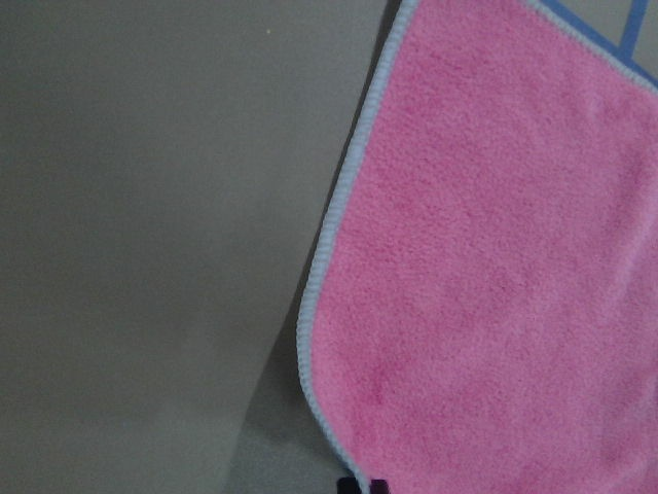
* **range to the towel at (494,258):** 21 cm.
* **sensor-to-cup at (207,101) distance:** Not in the image.
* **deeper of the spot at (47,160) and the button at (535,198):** Can't see any button.
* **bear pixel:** Not in view.
